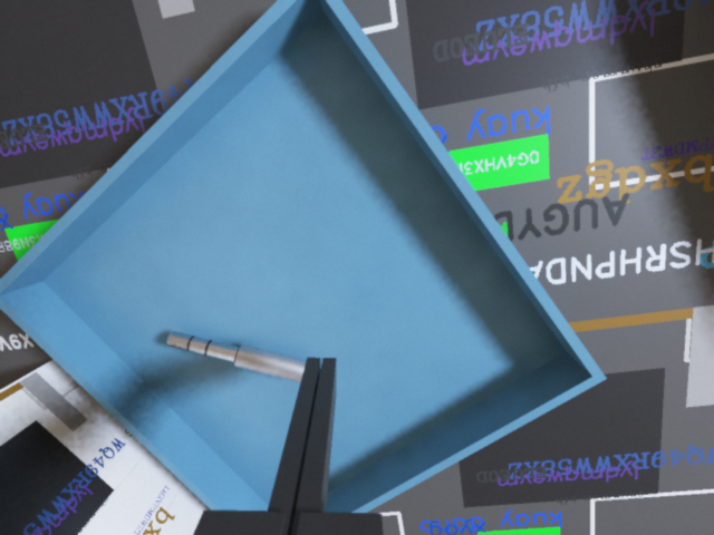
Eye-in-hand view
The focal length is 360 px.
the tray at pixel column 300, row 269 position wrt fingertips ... left: 11 millimeters; up: 27 millimeters; forward: 34 millimeters
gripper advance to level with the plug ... 26 millimeters
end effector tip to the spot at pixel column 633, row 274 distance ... 123 millimeters
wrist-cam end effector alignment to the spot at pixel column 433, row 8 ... right: 37 millimeters; up: 116 millimeters
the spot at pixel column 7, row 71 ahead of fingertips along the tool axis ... 45 millimeters
